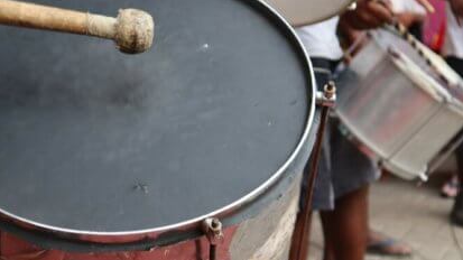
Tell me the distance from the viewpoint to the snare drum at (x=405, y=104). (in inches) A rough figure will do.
It's 124 inches away.
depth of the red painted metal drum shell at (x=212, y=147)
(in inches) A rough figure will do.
Its depth is about 68 inches.
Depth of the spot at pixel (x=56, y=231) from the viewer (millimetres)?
1641 millimetres.
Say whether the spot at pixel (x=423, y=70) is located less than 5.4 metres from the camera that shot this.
yes
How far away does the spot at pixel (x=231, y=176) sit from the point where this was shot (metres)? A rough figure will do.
Close to 1.71 metres.
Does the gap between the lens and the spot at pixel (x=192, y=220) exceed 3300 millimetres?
no
